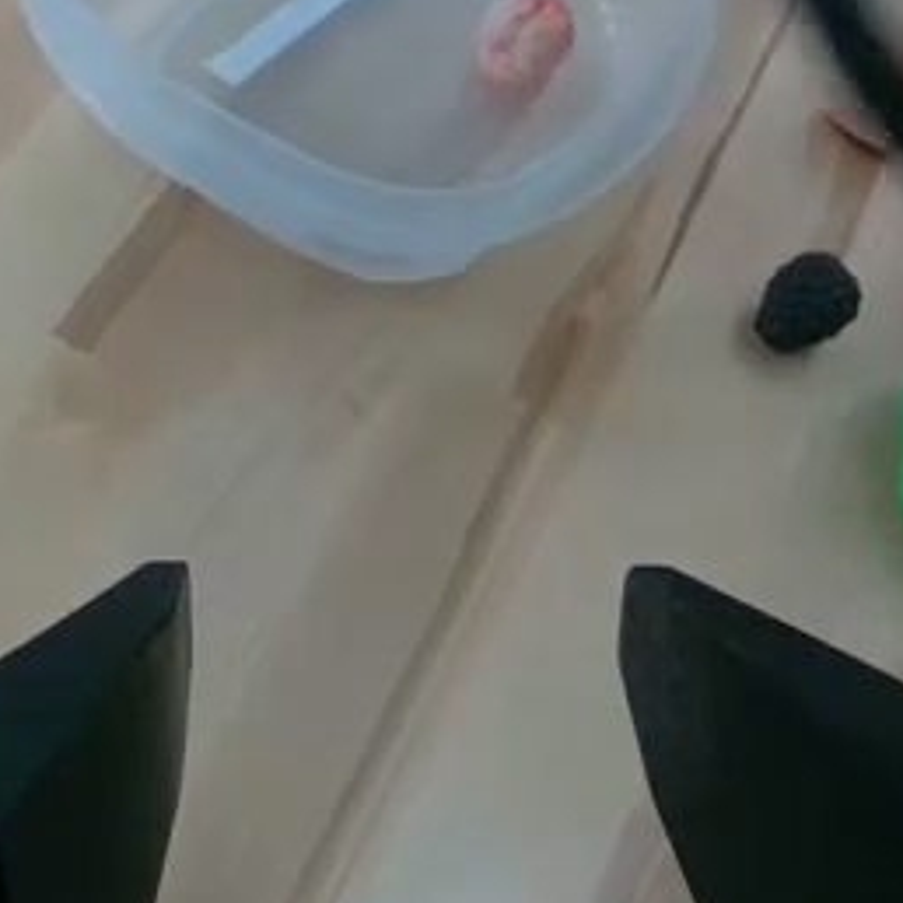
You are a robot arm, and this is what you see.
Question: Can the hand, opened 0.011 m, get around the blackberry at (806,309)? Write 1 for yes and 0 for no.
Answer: 0

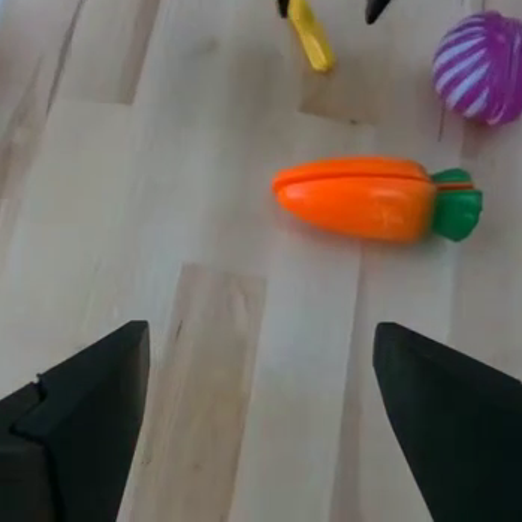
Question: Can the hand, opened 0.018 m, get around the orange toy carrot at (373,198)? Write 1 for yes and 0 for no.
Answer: 0

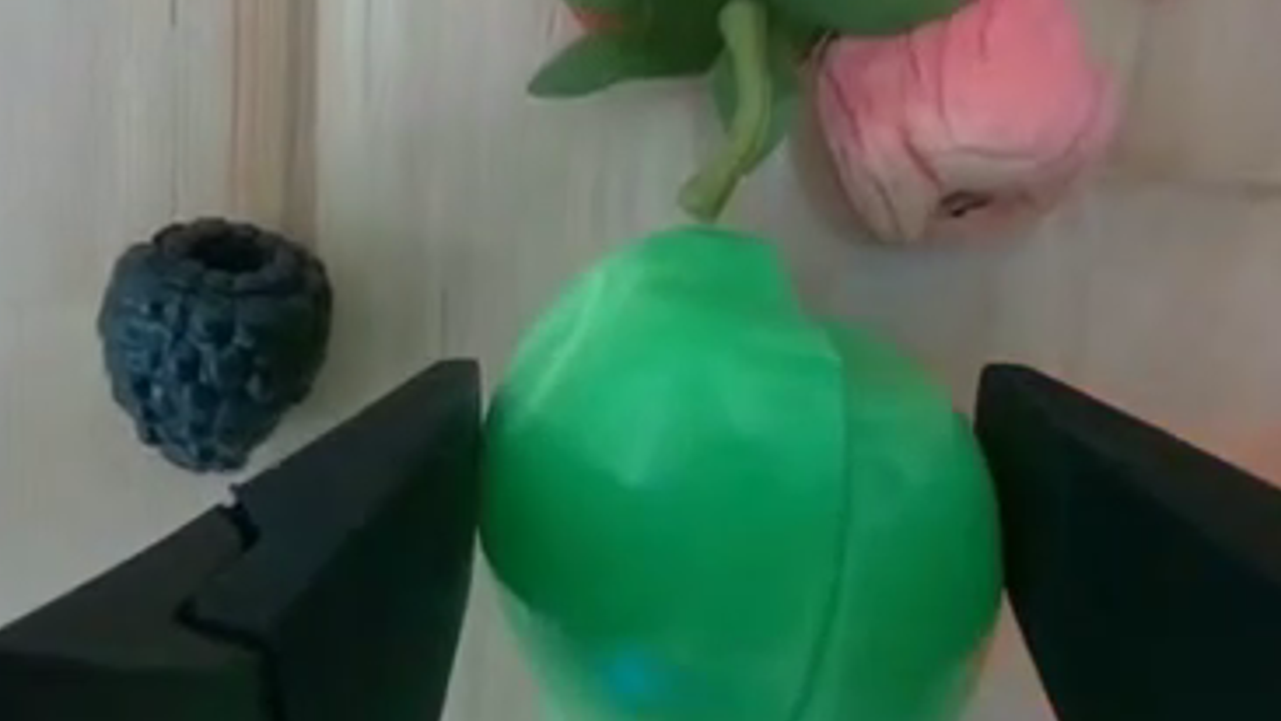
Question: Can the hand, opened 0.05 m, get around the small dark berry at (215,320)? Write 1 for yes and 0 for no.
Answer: 1

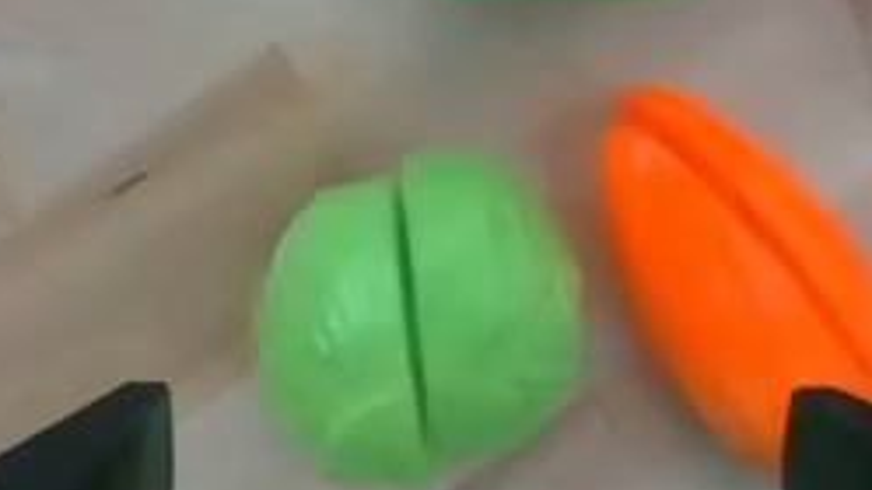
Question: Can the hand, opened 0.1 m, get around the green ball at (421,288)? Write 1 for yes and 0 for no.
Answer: 1

